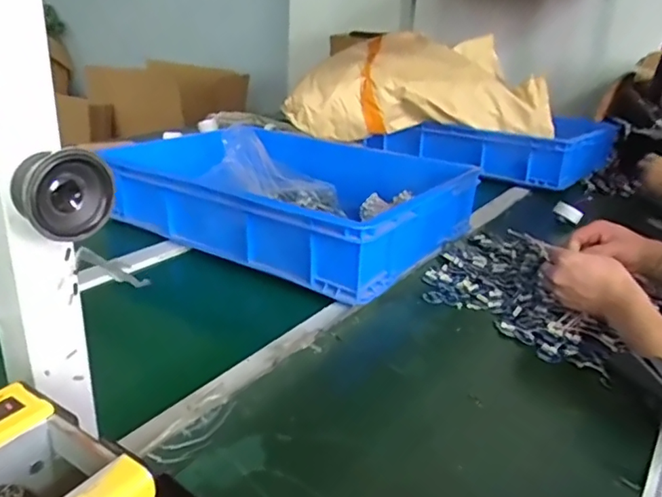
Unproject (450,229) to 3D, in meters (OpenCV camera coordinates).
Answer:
(0.206, -0.033, 0.936)

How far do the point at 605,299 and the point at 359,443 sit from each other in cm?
34.4

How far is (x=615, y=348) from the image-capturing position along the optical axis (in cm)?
65.9

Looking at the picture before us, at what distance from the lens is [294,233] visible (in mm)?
743

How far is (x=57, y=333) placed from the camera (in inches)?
14.49

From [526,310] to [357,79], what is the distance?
804 millimetres

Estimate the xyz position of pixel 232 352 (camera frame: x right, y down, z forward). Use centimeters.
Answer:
(-15.2, 16.1, 83.5)

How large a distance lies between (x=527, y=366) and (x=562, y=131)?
98.5 centimetres

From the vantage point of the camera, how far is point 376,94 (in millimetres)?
1340

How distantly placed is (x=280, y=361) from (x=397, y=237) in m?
0.274

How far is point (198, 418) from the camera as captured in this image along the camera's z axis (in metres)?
0.503

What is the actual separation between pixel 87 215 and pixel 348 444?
0.309m

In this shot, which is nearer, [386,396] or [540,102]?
[386,396]

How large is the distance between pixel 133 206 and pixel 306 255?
15.25 inches

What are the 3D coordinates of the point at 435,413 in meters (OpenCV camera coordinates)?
(0.105, 0.166, 0.543)

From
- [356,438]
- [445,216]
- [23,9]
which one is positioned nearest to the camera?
[23,9]

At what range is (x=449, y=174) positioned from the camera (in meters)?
1.078

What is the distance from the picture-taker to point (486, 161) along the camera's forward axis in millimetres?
1273

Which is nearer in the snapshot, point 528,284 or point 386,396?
point 386,396

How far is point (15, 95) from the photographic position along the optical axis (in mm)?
307

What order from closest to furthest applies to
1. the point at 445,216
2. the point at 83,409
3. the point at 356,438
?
the point at 83,409
the point at 356,438
the point at 445,216

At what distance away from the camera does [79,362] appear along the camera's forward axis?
15.35 inches

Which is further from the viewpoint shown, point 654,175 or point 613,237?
point 654,175
